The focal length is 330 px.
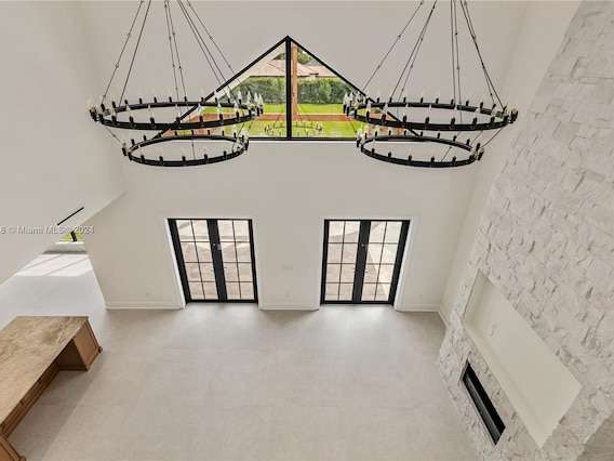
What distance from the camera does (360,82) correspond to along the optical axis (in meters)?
4.58

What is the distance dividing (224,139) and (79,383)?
4.71 metres

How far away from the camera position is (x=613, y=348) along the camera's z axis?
2.58 metres

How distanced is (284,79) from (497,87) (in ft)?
9.61

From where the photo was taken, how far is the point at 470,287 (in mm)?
4499

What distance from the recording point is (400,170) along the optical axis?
5213 millimetres

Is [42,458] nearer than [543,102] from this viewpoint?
No

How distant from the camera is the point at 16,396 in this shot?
396 cm

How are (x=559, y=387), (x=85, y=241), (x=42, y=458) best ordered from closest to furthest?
(x=559, y=387) → (x=42, y=458) → (x=85, y=241)

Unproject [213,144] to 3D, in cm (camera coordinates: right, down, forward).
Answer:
(-142, -130, 498)

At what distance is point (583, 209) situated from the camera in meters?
2.88

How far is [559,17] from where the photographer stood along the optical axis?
3546mm

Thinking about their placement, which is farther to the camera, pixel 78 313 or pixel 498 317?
pixel 78 313

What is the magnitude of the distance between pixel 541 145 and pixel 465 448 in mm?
3807

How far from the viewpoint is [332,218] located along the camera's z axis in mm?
5637

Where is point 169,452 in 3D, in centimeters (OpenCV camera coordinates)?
(-177, 285, 421)

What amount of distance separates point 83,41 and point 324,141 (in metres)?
3.44

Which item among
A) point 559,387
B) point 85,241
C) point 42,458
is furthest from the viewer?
point 85,241

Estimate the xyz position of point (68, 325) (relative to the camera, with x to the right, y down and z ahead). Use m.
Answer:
(-3.64, 1.44, 4.98)

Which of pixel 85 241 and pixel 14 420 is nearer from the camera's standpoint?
pixel 14 420

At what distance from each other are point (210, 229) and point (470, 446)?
5079mm

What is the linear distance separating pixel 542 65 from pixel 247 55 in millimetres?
3585

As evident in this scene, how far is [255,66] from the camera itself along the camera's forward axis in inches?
180
